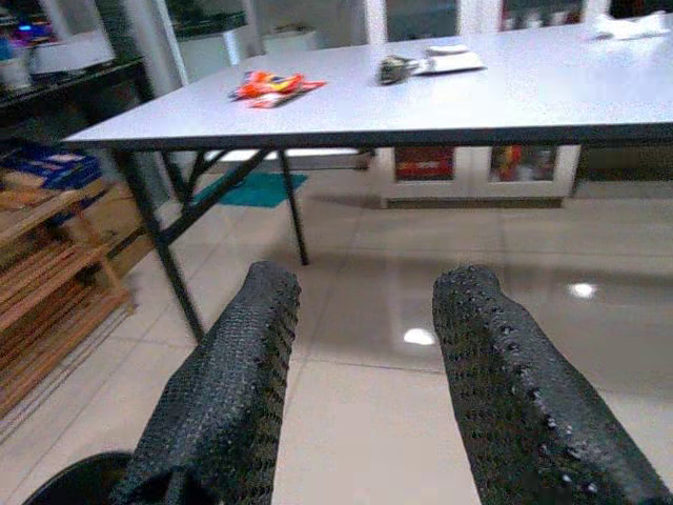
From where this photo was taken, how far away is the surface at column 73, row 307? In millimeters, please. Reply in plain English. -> Measured from the camera, the surface at column 73, row 307 is 1356 millimeters away.
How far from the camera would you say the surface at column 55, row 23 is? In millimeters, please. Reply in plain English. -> The camera sees the surface at column 55, row 23 at a depth of 1373 millimeters.
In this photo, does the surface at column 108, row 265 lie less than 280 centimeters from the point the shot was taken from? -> yes
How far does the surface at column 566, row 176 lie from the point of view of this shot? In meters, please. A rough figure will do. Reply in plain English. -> In this image, the depth of the surface at column 566, row 176 is roughly 1.46 meters.
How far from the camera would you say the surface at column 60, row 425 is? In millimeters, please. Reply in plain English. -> The z-distance from the camera to the surface at column 60, row 425 is 1050 millimeters.
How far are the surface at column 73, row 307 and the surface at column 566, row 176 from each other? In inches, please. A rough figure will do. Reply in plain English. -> The direct distance between the surface at column 73, row 307 and the surface at column 566, row 176 works out to 67 inches.
